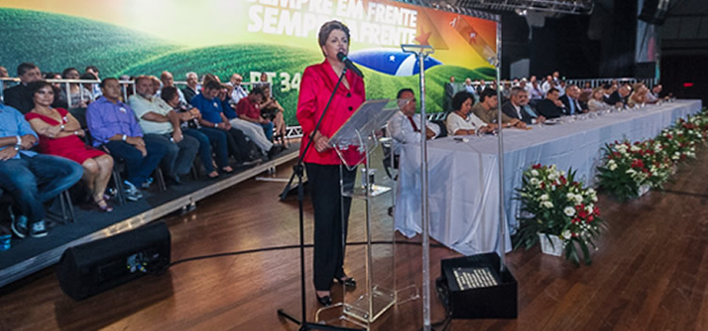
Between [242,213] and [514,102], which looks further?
[514,102]

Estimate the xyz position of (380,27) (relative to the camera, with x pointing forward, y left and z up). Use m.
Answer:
(11.62, -0.69, 3.51)

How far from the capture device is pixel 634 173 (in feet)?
14.3

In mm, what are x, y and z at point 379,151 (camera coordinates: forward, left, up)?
(2129, -117, 64)

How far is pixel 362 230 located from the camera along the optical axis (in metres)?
3.72

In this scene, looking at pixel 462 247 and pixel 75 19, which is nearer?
pixel 462 247

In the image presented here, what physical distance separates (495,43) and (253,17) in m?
9.60

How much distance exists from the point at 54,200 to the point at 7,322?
1.62 meters

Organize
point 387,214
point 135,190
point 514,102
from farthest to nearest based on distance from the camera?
point 514,102, point 135,190, point 387,214

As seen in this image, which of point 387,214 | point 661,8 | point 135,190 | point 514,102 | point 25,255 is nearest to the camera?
point 387,214

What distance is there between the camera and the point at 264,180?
5.88 m

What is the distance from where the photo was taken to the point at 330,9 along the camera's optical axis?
33.0 feet

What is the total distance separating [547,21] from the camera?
16.4 metres

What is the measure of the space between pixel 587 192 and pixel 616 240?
1.89ft

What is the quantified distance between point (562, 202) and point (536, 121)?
215 centimetres

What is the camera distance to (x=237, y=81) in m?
7.54

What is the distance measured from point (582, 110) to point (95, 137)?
7038mm

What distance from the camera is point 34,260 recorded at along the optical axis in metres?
2.75

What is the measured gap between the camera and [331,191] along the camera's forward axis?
7.27 feet

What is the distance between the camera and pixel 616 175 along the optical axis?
4.50 metres

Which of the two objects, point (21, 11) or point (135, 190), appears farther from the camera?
point (21, 11)

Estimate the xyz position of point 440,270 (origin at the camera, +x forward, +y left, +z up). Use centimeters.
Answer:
(281, -53, -64)

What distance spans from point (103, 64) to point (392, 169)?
6.38 meters
